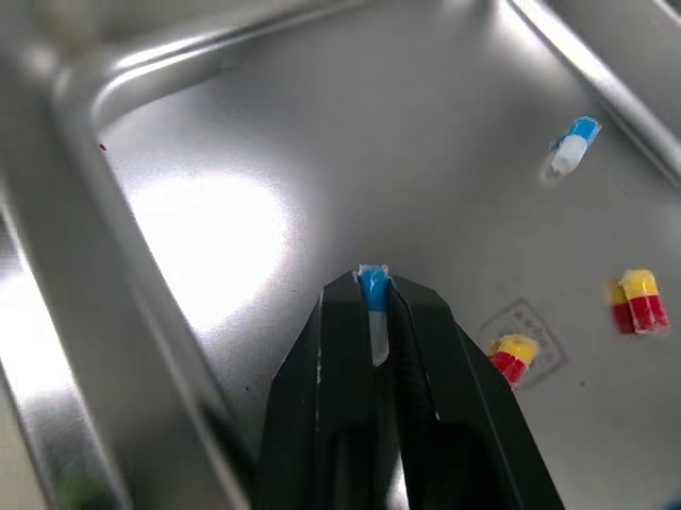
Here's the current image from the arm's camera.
(1) Find the distance between point (68,320) and the camera.
(A) 88 mm
(B) 40 mm
(C) 130 mm
(D) 60 mm
Solution: A
(2) What distance separates point (29,425) from the camera?
(A) 156 mm
(B) 84 mm
Solution: B
(3) How far away does point (312,200) sit from the point where this was shot?
(A) 75 mm
(B) 181 mm
(C) 117 mm
(D) 48 mm
Solution: C
(4) Please verify whether the lens is less than 220 mm from point (167,196).
(A) No
(B) Yes
Solution: B
(5) How far back from the lens is point (47,185)?
(A) 97 mm
(B) 61 mm
Solution: A
(6) Any idea how far point (29,425) is from point (312,200)?
(A) 82 mm
(B) 345 mm
(C) 40 mm
(D) 168 mm
Solution: A
